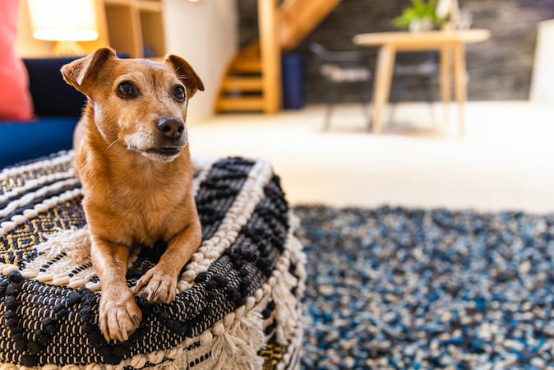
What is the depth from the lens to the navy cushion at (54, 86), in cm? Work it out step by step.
Opposite edges: (31, 96), (85, 96)
Real size across the view ≈ 20.4 cm
Apparent size = 85 − 31 = 54 px
Focal length ≈ 450 px
Depth = focal length × real size / apparent size = 450 × 20.4 / 54 = 170.0 cm
